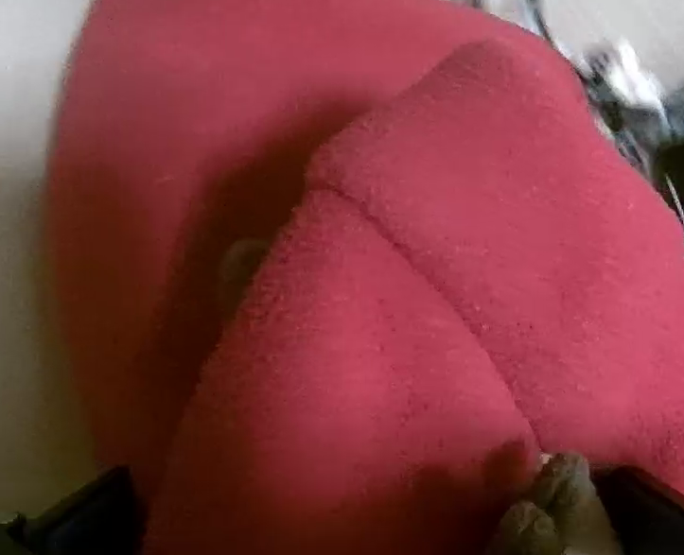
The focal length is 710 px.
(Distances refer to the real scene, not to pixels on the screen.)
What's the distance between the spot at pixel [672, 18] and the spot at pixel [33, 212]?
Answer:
0.491 meters.
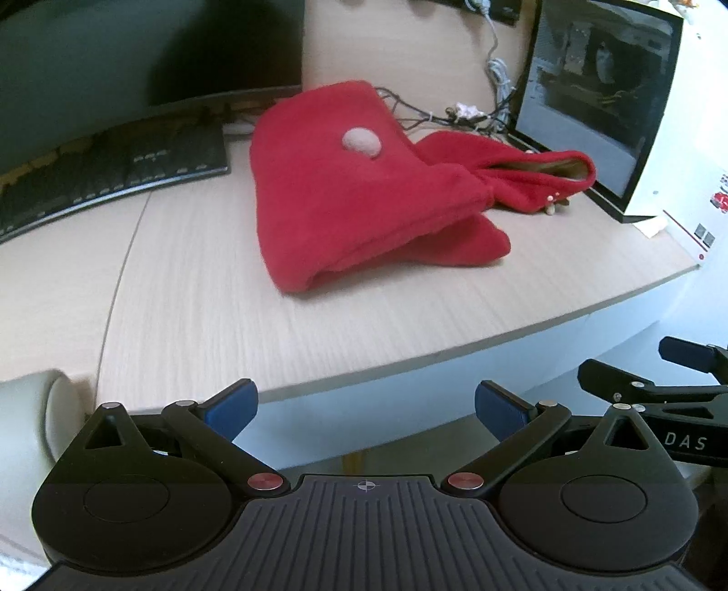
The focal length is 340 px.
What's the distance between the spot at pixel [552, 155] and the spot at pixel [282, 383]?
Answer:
0.391 meters.
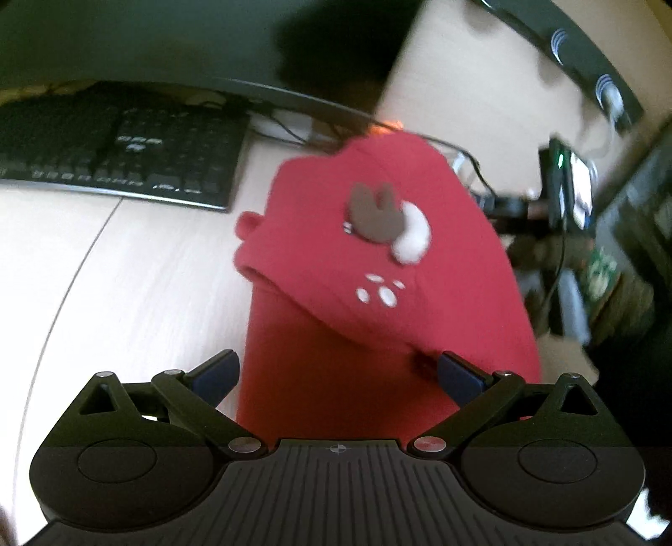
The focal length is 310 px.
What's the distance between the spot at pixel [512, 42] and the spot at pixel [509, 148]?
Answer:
0.190 meters.
